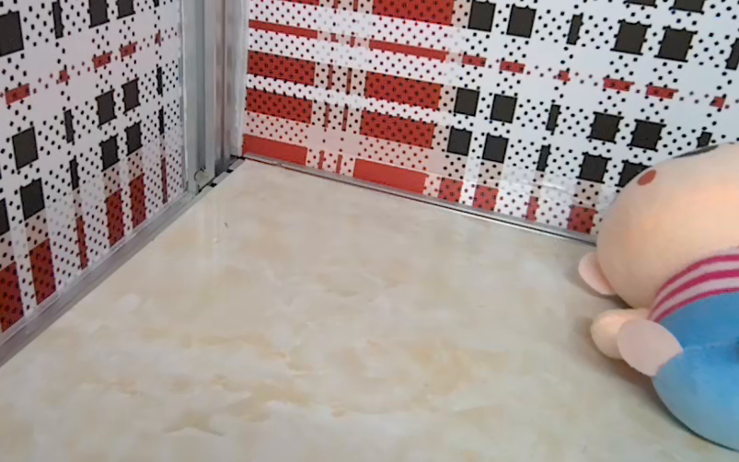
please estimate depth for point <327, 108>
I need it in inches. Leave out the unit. 22.2
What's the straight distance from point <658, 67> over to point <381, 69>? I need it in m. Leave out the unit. 0.213
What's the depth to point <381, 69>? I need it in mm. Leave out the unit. 538
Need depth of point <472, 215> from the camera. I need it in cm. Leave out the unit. 51.6
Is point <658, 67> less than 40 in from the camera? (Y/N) Y.
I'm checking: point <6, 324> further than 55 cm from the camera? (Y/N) N.
